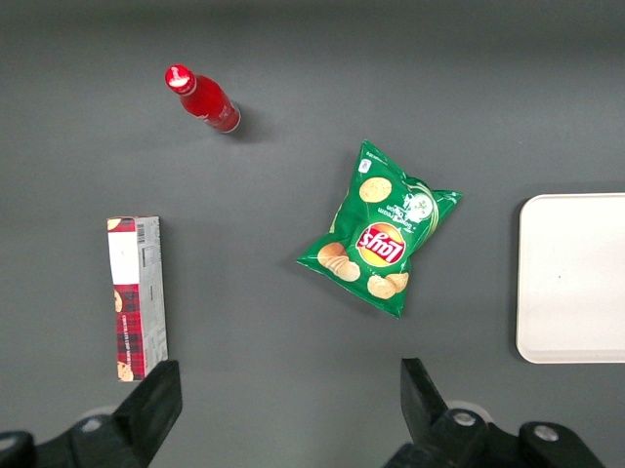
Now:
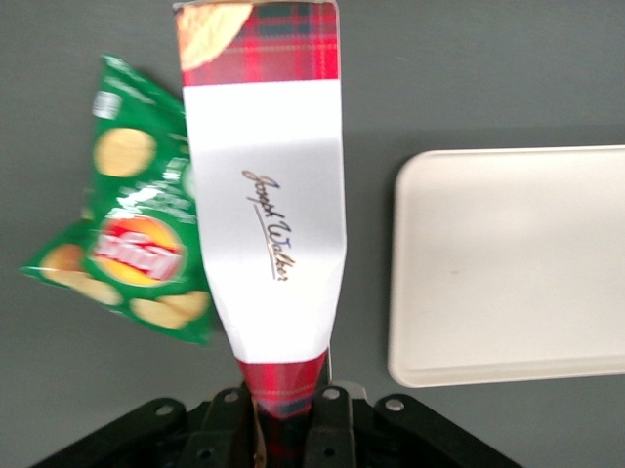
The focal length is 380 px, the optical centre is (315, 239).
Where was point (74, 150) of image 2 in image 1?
[326, 194]
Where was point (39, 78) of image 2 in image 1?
[316, 155]
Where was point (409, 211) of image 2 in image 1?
[527, 233]
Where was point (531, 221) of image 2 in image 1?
[613, 242]
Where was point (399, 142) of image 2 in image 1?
[519, 190]
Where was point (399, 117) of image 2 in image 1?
[519, 175]
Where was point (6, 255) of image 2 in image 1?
[275, 256]
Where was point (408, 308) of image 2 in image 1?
[528, 302]
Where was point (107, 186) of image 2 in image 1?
[364, 208]
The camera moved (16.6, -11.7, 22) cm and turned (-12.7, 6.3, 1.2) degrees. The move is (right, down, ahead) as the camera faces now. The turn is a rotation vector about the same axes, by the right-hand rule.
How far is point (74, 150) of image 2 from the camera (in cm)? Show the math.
Match in image 1: (326, 194)
Lens distortion: small
Corrected for the turn = (326, 194) rotated by (12.7, -6.3, -1.2) degrees = (282, 105)
Shift in x = 282 - 74 = 208 px
Pixels from centre = 282 - 315 = -33 px
Depth = (focal length · move right - pixels from centre · move ahead) / shift = (380 · 16.6 - (-33) · 22) / 208 = (6308 - (-726)) / 208 = 7034 / 208 = 33.8 cm
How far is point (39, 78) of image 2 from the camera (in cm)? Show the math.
Match in image 1: (316, 155)
Lens distortion: small
Corrected for the turn = (316, 155) rotated by (12.7, -6.3, -1.2) degrees = (269, 60)
Shift in x = 269 - 39 = 230 px
Pixels from centre = 269 - 315 = -46 px
Depth = (focal length · move right - pixels from centre · move ahead) / shift = (380 · 16.6 - (-46) · 22) / 230 = (6308 - (-1012)) / 230 = 7320 / 230 = 31.8 cm
